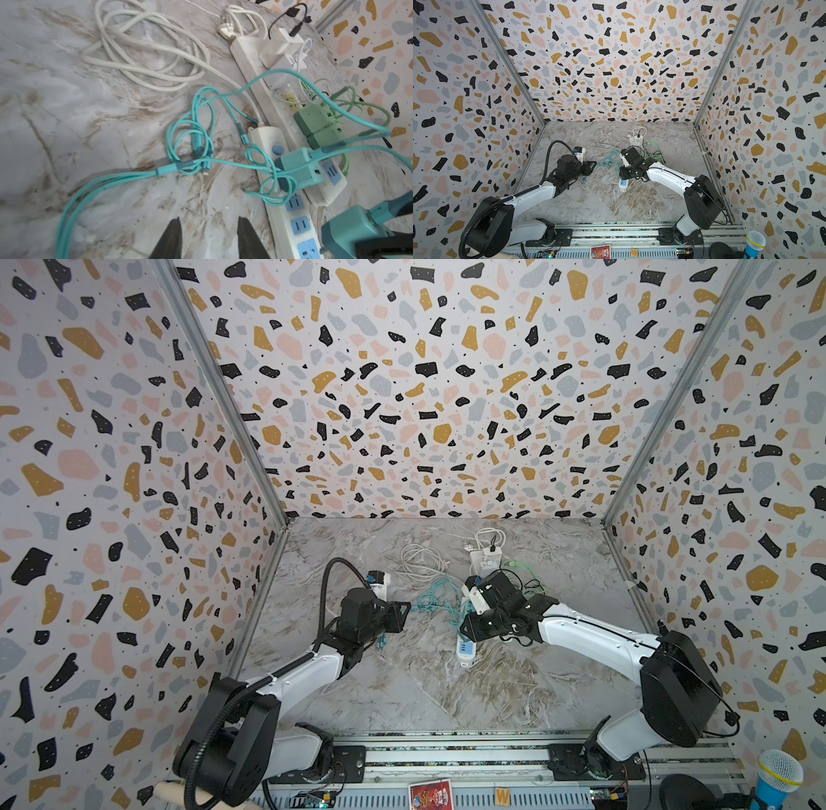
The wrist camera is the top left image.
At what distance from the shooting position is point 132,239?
0.175 meters

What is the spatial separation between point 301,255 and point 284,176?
0.084 metres

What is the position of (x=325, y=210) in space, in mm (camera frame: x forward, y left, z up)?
(308, -195, -123)

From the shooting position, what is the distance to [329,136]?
27.9cm

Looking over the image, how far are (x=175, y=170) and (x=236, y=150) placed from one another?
0.318 ft

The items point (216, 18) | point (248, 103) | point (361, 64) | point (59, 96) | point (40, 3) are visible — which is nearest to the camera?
point (59, 96)

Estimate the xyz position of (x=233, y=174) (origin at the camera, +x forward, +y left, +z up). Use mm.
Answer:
(252, -36, -56)

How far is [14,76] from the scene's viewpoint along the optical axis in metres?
0.181

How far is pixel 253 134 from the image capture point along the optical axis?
0.279 metres

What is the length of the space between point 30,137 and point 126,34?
16.9 cm

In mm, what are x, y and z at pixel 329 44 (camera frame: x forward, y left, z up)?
(685, -468, 299)

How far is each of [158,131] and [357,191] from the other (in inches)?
15.92

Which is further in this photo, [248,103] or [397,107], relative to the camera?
[397,107]

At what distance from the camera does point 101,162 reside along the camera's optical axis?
18.7 cm

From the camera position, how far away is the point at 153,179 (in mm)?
203

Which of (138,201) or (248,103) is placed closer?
(138,201)

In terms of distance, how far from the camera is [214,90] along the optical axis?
27.9 centimetres

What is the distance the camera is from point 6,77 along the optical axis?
17.8cm

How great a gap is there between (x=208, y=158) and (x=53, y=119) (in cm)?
16.1

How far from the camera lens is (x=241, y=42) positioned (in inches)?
13.24

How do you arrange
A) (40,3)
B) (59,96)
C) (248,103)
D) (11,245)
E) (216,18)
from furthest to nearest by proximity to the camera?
1. (216,18)
2. (248,103)
3. (40,3)
4. (59,96)
5. (11,245)

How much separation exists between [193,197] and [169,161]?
46mm

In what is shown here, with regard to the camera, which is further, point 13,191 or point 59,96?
point 59,96
